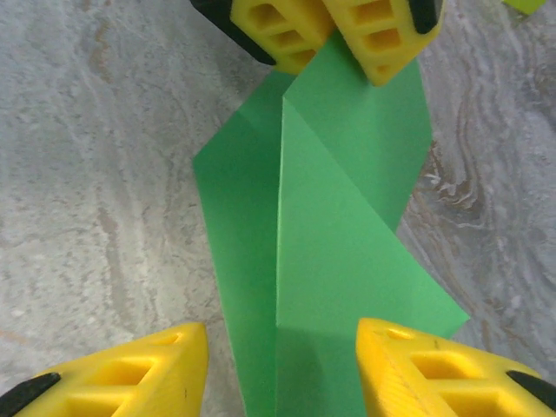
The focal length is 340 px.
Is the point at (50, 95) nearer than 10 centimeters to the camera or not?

Nope

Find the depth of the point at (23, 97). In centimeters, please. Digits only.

13.2

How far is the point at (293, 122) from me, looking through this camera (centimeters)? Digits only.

9.6

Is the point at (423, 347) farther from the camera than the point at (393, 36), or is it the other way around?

point at (393, 36)

